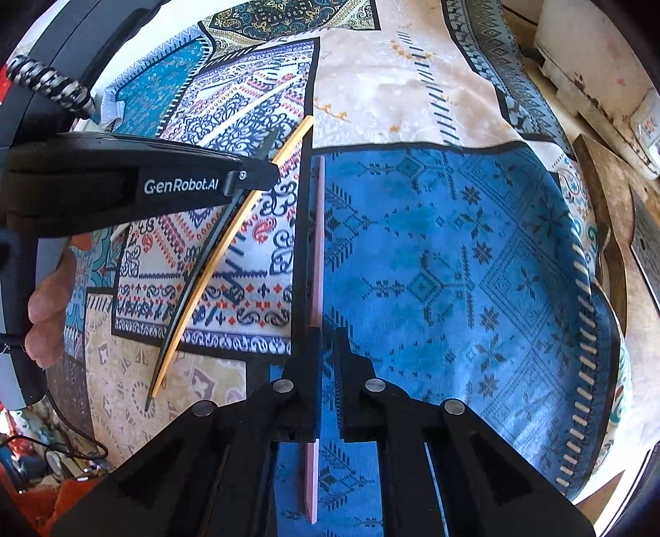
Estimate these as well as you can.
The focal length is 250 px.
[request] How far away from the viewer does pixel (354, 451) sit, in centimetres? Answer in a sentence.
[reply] The distance from the camera to pixel (354, 451) comes out to 11.3 cm.
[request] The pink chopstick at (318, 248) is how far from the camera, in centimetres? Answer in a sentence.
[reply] The pink chopstick at (318, 248) is at a depth of 14.3 cm.
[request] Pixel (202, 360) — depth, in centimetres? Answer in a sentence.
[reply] The estimated depth of pixel (202, 360) from the camera is 14.0 cm.
